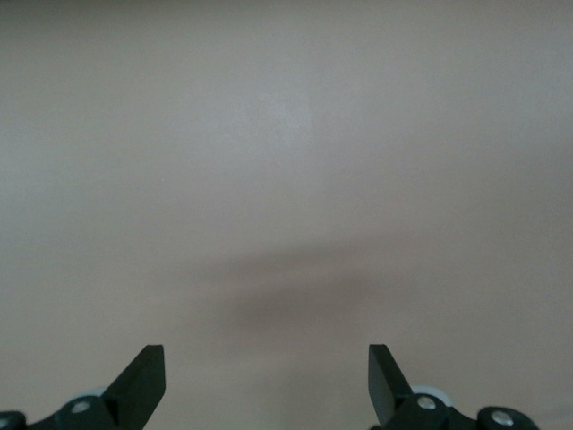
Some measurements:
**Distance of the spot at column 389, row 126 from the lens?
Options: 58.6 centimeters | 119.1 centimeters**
58.6 centimeters

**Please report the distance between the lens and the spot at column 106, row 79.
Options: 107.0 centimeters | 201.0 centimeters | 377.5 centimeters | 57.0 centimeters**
57.0 centimeters

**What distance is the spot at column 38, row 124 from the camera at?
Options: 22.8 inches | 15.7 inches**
22.8 inches

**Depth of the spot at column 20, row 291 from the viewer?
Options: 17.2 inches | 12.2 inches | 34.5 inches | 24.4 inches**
24.4 inches

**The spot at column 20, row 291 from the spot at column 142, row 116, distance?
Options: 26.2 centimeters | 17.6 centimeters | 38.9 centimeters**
38.9 centimeters

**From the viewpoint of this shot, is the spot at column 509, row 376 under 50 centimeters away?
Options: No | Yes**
No

